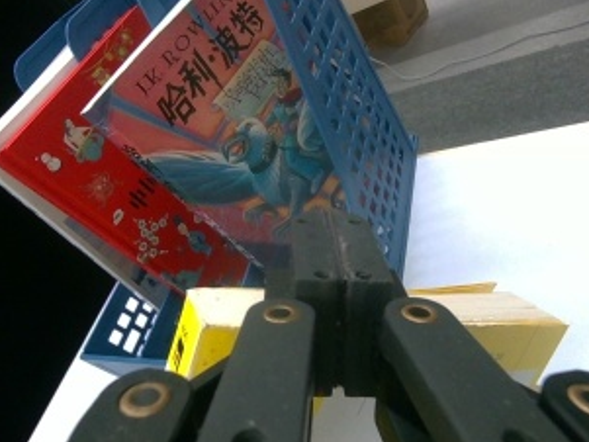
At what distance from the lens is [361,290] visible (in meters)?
0.081

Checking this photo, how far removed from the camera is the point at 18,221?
117.7cm

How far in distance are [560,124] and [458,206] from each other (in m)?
1.030

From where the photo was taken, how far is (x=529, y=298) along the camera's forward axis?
0.292 meters

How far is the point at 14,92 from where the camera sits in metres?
1.178

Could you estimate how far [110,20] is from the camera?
0.339m

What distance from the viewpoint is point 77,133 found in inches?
11.67

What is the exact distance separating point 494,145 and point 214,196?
26.4 centimetres

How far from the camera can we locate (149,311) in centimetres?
43.2

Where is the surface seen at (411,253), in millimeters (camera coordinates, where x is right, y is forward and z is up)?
(100, 364, -27)

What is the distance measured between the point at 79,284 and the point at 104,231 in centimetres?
113.6

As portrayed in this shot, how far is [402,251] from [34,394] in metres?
1.261

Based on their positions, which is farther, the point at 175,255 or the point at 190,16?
the point at 175,255

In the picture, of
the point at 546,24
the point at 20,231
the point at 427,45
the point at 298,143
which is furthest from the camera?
the point at 427,45

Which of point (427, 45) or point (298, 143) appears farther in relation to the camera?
point (427, 45)

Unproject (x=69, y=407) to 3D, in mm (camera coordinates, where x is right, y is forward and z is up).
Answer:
(-254, 476, -211)

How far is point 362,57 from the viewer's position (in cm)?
35.2

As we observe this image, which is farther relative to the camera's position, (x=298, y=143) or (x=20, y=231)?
(x=20, y=231)

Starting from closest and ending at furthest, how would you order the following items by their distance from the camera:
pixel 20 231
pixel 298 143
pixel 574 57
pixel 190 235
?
pixel 298 143 < pixel 190 235 < pixel 20 231 < pixel 574 57

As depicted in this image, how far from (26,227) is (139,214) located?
1073mm

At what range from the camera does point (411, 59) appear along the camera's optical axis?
5.736 ft

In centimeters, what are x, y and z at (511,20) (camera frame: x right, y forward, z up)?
(80.5, 157.1, 74.4)

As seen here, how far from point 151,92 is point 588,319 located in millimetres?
302
